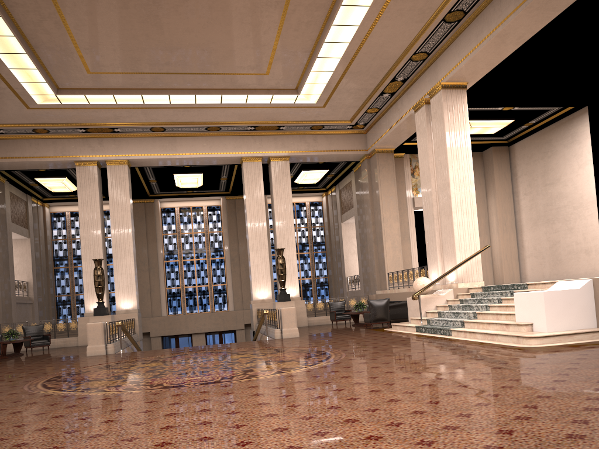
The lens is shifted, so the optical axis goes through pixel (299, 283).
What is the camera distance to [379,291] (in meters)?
19.1

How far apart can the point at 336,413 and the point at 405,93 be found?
45.3 ft

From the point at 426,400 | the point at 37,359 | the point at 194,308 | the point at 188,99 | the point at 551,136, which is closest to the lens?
the point at 426,400

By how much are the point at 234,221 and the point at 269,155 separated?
7075mm

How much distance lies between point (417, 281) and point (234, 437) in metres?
10.3

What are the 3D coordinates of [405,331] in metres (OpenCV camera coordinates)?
(2.60, 1.18, 12.62)

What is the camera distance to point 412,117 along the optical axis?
15951 mm

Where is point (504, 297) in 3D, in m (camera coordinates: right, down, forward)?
(4.24, 0.29, 10.67)

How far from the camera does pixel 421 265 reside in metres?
27.9

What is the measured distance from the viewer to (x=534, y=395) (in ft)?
14.6

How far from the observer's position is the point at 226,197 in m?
25.5

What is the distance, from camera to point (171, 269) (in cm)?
2543

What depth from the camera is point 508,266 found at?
19956mm

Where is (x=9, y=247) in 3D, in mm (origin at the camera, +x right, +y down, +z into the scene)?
(-10911, -1355, 19362)

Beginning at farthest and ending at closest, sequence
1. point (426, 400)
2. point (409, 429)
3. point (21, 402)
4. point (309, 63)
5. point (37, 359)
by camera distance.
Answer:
point (309, 63)
point (37, 359)
point (21, 402)
point (426, 400)
point (409, 429)

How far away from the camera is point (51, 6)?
1066 centimetres

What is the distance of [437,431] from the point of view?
3575 millimetres

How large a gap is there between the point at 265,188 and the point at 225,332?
728 centimetres

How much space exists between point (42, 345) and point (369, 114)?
43.3 ft

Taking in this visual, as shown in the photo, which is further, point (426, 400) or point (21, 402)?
point (21, 402)

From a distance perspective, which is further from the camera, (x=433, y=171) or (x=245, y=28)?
(x=433, y=171)

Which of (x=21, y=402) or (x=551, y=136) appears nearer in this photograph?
(x=21, y=402)

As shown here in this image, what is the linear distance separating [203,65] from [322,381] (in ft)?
35.4
